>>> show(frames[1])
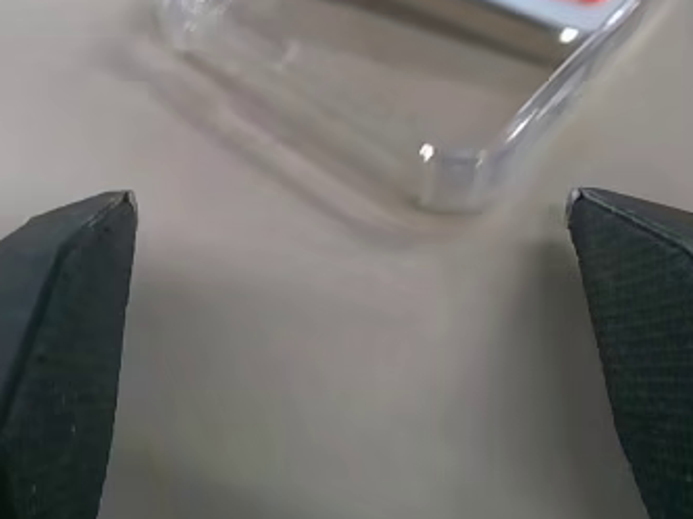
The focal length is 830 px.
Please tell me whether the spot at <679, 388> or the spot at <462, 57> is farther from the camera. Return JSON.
{"result": "spot at <462, 57>"}
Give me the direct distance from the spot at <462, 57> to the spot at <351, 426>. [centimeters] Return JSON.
{"result_cm": 5.8}
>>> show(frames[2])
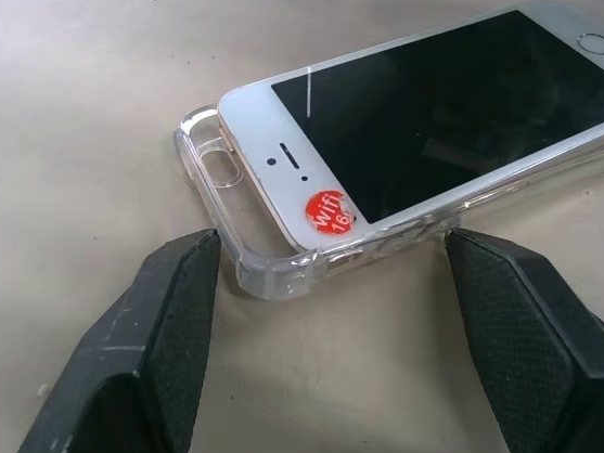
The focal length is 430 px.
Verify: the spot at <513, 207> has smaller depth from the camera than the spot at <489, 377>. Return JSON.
{"result": false}
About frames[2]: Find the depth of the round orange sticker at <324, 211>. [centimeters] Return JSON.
{"result_cm": 9.5}
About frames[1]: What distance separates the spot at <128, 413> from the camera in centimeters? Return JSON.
{"result_cm": 9.1}
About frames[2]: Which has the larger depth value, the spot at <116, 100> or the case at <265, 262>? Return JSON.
{"result": "spot at <116, 100>"}
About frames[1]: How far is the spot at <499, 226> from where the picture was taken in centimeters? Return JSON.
{"result_cm": 10.7}
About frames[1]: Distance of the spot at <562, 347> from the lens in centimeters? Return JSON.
{"result_cm": 9.7}
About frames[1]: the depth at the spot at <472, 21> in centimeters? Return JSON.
{"result_cm": 11.2}
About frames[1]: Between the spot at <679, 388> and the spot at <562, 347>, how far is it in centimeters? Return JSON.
{"result_cm": 1.8}
